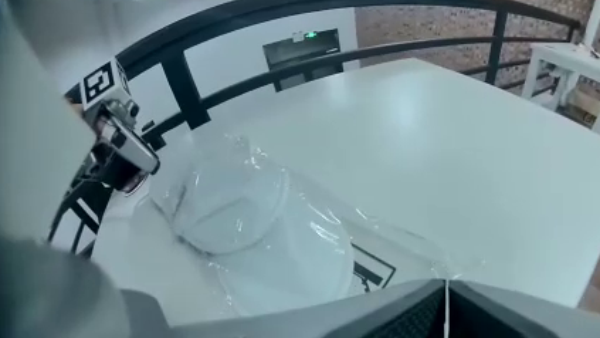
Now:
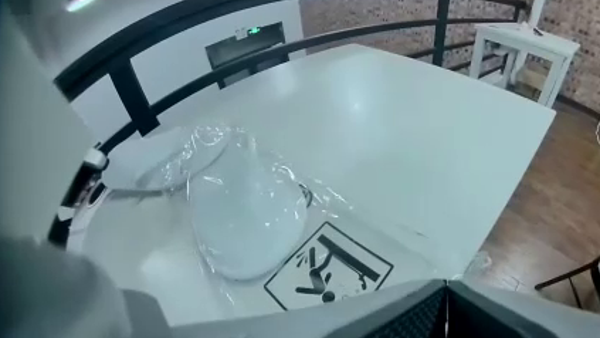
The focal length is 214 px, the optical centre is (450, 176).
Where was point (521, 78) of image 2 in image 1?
[572, 100]
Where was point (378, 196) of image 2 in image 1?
[447, 251]
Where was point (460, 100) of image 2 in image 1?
[531, 133]
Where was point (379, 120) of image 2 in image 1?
[445, 150]
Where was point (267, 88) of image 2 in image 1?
[318, 100]
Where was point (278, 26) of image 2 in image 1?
[334, 32]
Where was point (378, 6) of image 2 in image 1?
[431, 20]
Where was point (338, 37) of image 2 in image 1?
[392, 50]
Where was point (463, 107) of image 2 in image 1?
[535, 142]
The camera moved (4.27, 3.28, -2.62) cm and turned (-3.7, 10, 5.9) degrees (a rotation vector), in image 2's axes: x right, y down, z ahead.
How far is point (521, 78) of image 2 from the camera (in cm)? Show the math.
Same point in image 1: (572, 100)
Lens distortion: too large to triangulate
Depth ≈ 218.9 cm
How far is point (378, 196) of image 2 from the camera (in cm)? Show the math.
Same point in image 1: (447, 251)
Lens distortion: small
With the camera's turn undone = (447, 251) rotated by (3.7, -10, -5.9) degrees = (417, 239)
Shift in y = 239 − 196 = 43 px
Pixels from centre = 239 − 176 = 63 px
Depth = (focal length × move down − pixels from centre × move ahead) ÷ shift = (214 × 3.28 − 63 × (-2.62)) ÷ 43 = (701.92 − (-165.06)) ÷ 43 = 866.98 ÷ 43 = 20.2 cm
